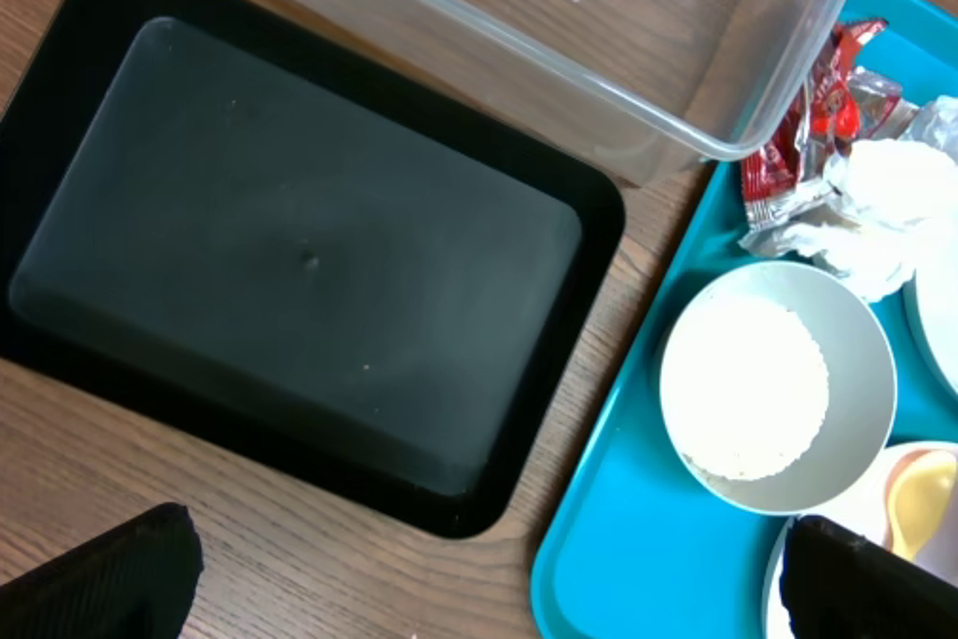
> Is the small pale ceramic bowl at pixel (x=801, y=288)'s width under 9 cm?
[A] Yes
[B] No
B
